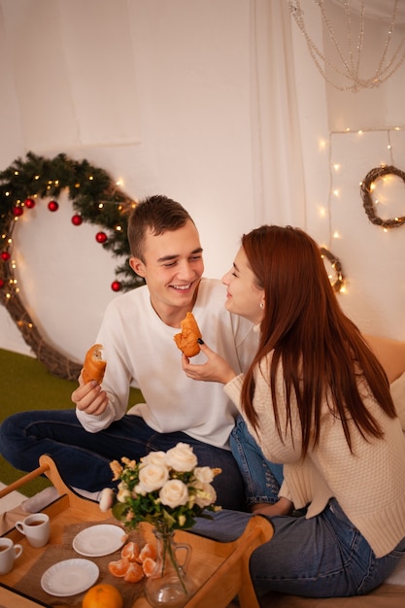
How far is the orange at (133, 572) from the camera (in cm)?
177.4
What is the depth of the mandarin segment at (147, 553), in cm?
180.8
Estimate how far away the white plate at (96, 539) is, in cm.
196.5
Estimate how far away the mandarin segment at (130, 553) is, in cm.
183.1
